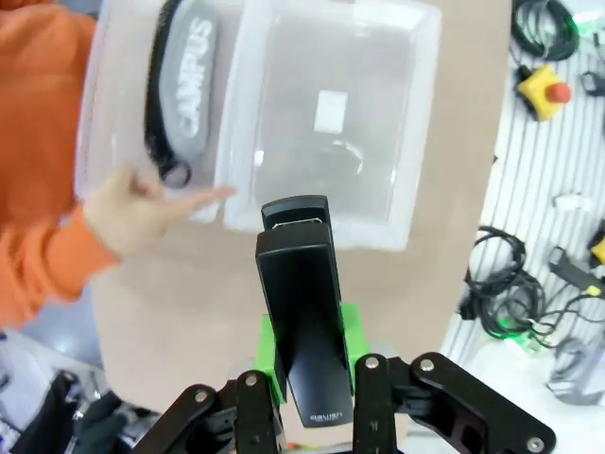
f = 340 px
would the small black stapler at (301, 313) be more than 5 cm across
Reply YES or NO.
NO.
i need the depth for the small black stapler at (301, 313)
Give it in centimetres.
12.2
